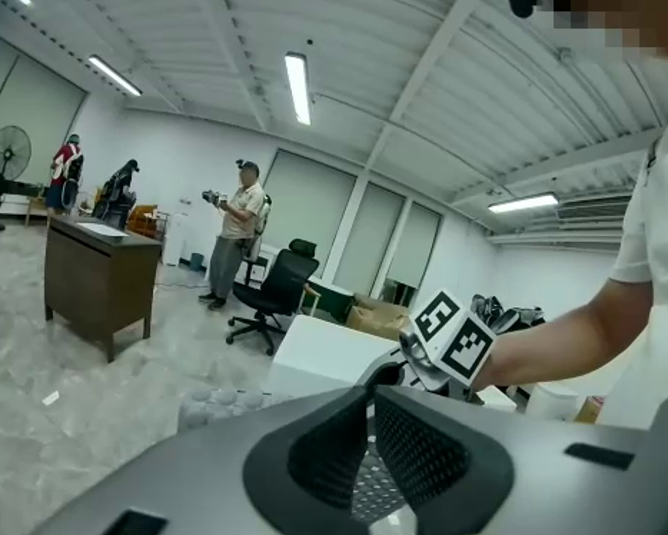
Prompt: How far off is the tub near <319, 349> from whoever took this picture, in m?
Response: 1.12 meters

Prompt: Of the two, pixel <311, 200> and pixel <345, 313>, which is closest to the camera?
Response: Pixel <345, 313>

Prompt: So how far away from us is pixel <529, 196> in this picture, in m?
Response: 2.00 meters

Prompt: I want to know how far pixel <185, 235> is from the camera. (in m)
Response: 3.56 meters

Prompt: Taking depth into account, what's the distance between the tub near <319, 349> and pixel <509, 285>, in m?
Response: 4.15 meters

